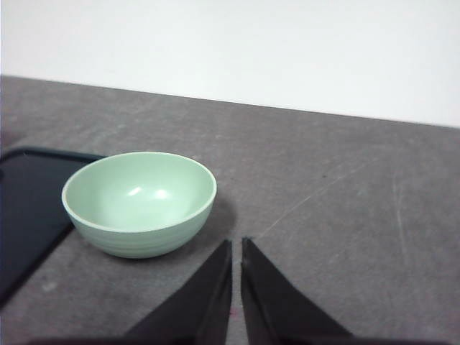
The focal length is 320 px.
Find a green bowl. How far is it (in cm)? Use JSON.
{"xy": [140, 200], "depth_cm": 36.7}
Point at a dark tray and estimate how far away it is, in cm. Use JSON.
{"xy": [25, 205], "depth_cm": 35.0}
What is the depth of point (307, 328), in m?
0.069
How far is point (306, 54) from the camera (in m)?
0.650
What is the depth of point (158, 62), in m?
0.698
